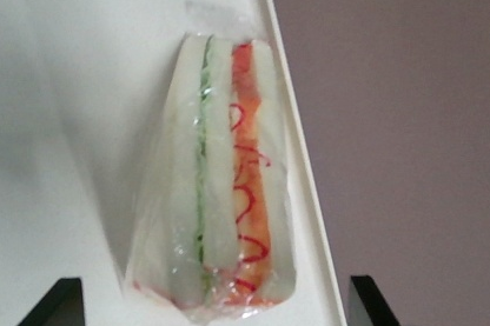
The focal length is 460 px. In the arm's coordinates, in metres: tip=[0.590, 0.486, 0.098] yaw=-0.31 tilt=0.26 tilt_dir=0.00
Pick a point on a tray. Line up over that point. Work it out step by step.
Tray: at (7, 77)
Spot straight below the gripper: (206, 252)
Error right in the picture ≈ -0.085 m
Error up in the picture ≈ 0.076 m
Picture right, in the arm's axes = (cos(yaw), sin(yaw)) = (cos(-0.31), sin(-0.31)) = (0.952, -0.305)
Picture up, in the arm's axes = (-sin(yaw), cos(yaw)) = (0.305, 0.952)
Move = error right * picture right + error up * picture up = -0.085 * (0.952, -0.305) + 0.076 * (0.305, 0.952) = (-0.058, 0.098) m
Goal = tip + move = (0.590, 0.486) + (-0.058, 0.098) = (0.532, 0.584) m
Distance to move = sqrt((-0.058)^2 + 0.098^2) = 0.114 m
Lined up already (within 0.02 m)? 0.114 >= 0.02, so no
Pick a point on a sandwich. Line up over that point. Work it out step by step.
Sandwich: at (222, 184)
Spot straight below the gripper: (206, 252)
Error right in the picture ≈ 0.009 m
Error up in the picture ≈ 0.026 m
Picture right, in the arm's axes = (cos(yaw), sin(yaw)) = (cos(-0.31), sin(-0.31)) = (0.952, -0.305)
Picture up, in the arm's axes = (-sin(yaw), cos(yaw)) = (0.305, 0.952)
Move = error right * picture right + error up * picture up = 0.009 * (0.952, -0.305) + 0.026 * (0.305, 0.952) = (0.016, 0.022) m
Goal = tip + move = (0.590, 0.486) + (0.016, 0.022) = (0.606, 0.508) m
Distance to move = sqrt(0.016^2 + 0.022^2) = 0.027 m
Lined up already (within 0.02 m)? 0.027 >= 0.02, so no
